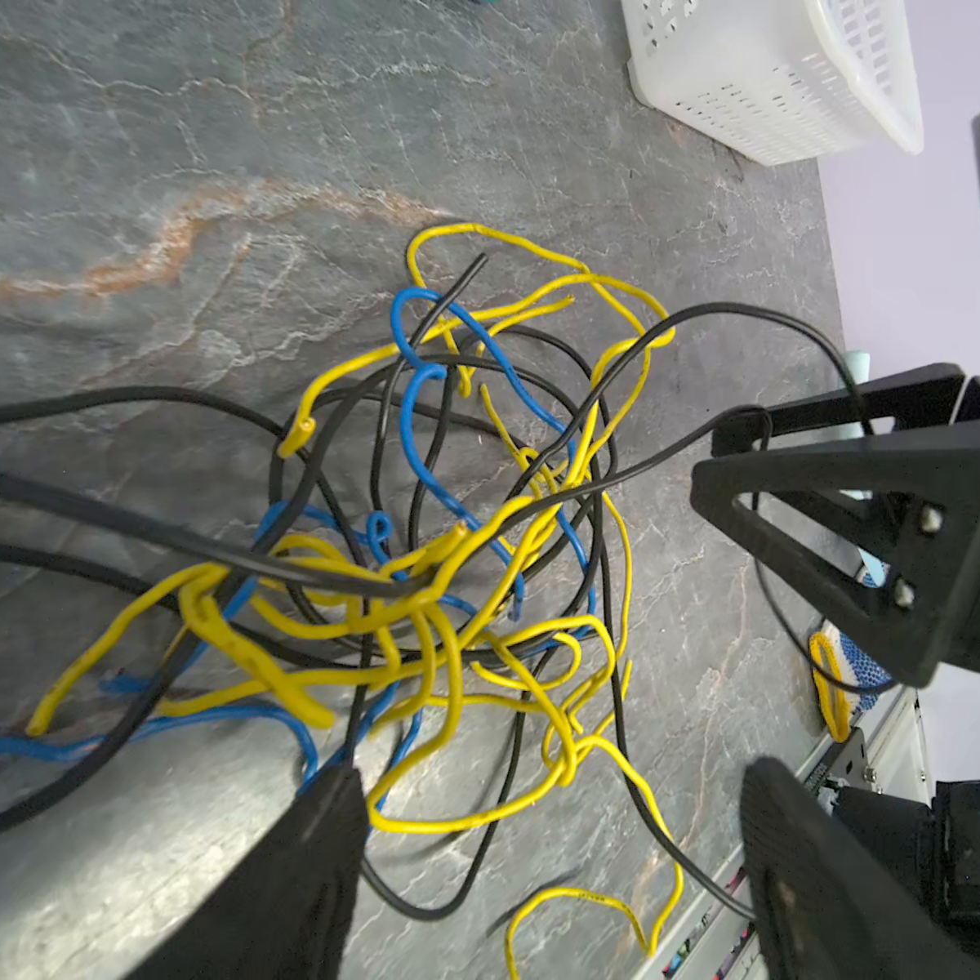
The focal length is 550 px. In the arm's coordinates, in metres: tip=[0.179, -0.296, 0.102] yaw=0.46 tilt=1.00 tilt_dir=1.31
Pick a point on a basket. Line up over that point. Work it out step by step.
Basket: at (791, 76)
Going straight down, the gripper lands at: (311, 730)
Gap right in the picture: about 0.181 m
Gap up in the picture: about 0.277 m
Picture right, in the arm's axes = (cos(yaw), sin(yaw)) = (cos(0.46), sin(0.46)) = (0.896, 0.444)
Picture up, in the arm's axes = (-sin(yaw), cos(yaw)) = (-0.444, 0.896)
Move = gap right * picture right + gap up * picture up = 0.181 * (0.896, 0.444) + 0.277 * (-0.444, 0.896) = (0.039, 0.329) m
Goal = tip + move = (0.179, -0.296) + (0.039, 0.329) = (0.218, 0.033) m
Distance to move = sqrt(0.039^2 + 0.329^2) = 0.331 m
Lined up before moving (within 0.02 m)? 0.331 >= 0.02, so no
